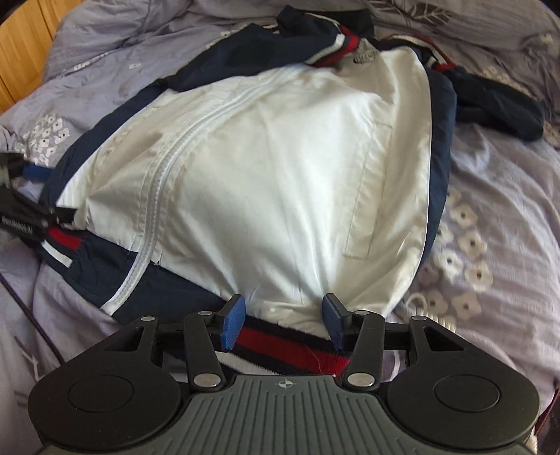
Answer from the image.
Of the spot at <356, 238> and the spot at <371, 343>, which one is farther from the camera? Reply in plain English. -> The spot at <356, 238> is more distant.
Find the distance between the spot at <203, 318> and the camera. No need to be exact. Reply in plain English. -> Depth: 0.09 m.
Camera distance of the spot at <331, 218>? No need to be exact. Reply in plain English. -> Its depth is about 0.16 m.
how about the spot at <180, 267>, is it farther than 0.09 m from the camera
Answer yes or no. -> Yes
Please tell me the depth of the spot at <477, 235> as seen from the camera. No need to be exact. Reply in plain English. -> Somewhere near 0.16 m.
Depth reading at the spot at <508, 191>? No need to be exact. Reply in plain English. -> 0.18 m.
